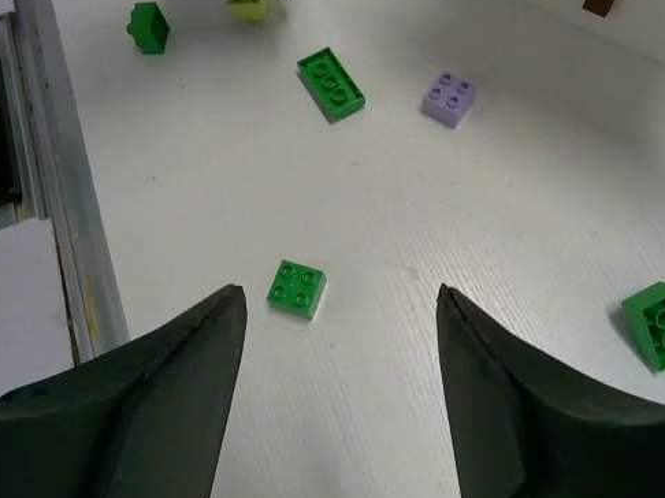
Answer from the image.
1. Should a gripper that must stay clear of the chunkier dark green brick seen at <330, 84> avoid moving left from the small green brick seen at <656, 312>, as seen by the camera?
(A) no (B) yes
B
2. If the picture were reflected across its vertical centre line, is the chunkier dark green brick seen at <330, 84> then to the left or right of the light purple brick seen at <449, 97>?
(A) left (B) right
B
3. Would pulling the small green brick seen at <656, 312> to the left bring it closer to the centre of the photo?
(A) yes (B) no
A
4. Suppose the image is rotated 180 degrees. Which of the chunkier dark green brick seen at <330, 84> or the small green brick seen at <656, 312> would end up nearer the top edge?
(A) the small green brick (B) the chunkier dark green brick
A
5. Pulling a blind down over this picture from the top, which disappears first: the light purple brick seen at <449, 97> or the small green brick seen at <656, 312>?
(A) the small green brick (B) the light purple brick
B
